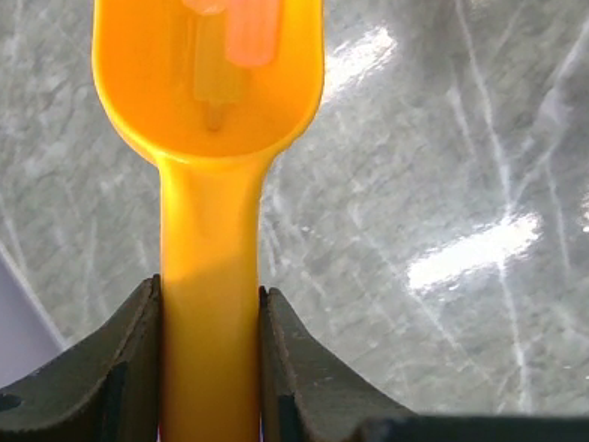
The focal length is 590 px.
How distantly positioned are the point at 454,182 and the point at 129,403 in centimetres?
24.9

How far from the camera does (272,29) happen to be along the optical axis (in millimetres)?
151

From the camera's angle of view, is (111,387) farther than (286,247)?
No

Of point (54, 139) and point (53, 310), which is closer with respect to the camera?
point (54, 139)

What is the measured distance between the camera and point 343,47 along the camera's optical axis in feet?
1.00

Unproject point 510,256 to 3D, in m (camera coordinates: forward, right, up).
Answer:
(0.309, 0.109, -0.018)

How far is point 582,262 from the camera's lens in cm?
29.6

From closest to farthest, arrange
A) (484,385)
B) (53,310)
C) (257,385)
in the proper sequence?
1. (257,385)
2. (484,385)
3. (53,310)

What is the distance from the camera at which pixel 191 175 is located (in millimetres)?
135

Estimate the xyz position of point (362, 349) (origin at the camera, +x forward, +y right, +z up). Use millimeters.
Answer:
(360, 41, -78)

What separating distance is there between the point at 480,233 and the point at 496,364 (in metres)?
0.08

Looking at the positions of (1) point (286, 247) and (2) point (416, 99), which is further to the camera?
(1) point (286, 247)

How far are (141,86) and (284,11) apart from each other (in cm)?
4.2

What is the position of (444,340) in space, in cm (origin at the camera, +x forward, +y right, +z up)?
(33.8, 8.3, -6.7)

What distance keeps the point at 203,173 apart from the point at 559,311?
0.785 feet

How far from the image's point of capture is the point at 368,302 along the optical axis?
348mm

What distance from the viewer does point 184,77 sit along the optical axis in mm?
147

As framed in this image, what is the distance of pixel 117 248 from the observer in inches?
16.19

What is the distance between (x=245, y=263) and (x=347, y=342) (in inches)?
9.48

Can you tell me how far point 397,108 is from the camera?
0.30 m

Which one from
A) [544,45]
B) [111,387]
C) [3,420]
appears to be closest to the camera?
[3,420]

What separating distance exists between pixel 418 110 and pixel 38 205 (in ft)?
0.94

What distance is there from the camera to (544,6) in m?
0.27
